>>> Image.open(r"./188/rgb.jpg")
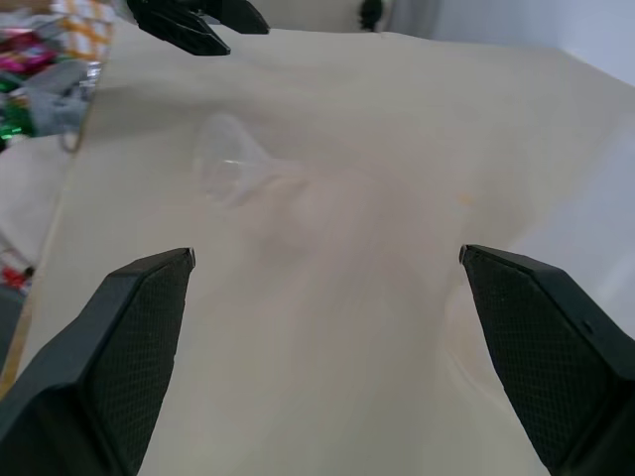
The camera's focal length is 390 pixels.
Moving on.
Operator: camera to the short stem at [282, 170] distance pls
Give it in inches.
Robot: 12 inches
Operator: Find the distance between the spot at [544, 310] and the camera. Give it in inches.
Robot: 3 inches
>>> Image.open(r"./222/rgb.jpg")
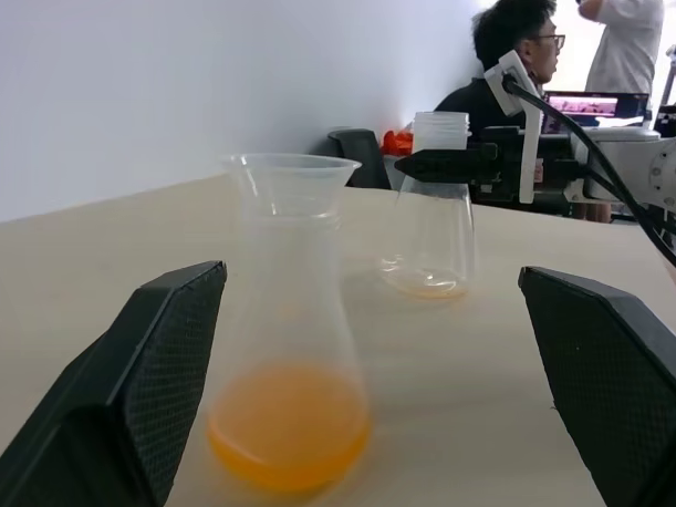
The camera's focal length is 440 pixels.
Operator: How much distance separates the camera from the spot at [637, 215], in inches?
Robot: 12 inches
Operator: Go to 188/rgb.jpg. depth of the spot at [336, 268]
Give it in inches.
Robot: 9 inches
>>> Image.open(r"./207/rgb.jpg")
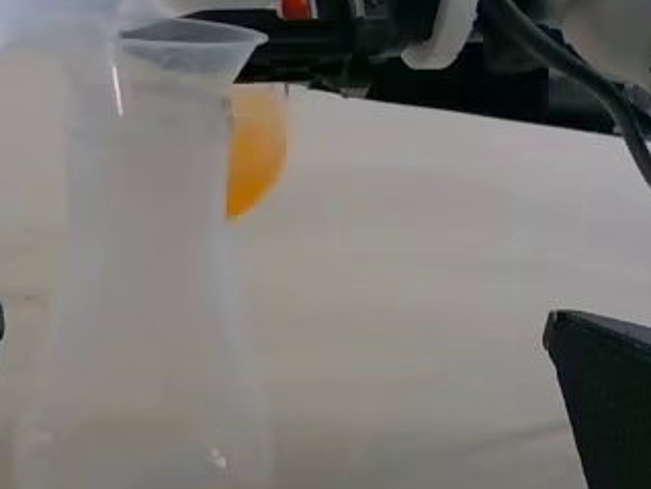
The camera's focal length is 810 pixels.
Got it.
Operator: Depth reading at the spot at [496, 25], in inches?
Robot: 11 inches
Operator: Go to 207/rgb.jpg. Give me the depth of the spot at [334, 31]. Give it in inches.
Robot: 10 inches
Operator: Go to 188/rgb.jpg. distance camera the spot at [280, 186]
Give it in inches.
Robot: 11 inches
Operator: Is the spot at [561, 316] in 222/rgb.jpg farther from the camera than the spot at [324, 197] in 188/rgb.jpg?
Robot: no
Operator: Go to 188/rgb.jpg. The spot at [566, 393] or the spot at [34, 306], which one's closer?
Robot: the spot at [566, 393]
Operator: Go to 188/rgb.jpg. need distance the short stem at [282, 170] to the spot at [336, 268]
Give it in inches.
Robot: 4 inches
